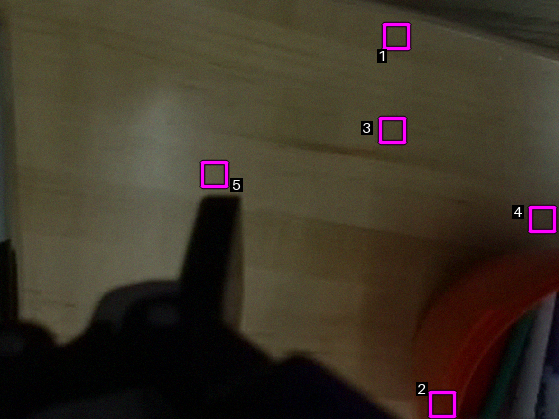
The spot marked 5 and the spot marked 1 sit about 9.9 centimeters from each other.
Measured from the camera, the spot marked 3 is 37.4 centimeters away.
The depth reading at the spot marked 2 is 33.8 centimeters.
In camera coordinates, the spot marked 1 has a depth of 36.5 centimeters.
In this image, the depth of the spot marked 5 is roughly 36.0 centimeters.
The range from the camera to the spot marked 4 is 40.2 centimeters.
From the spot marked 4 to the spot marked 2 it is 11.4 centimeters.
